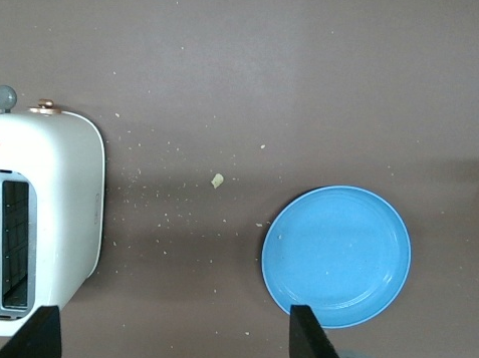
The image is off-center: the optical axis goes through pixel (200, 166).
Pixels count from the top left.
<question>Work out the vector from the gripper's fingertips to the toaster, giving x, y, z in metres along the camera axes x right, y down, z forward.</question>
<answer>(-0.142, -0.070, 0.194)</answer>
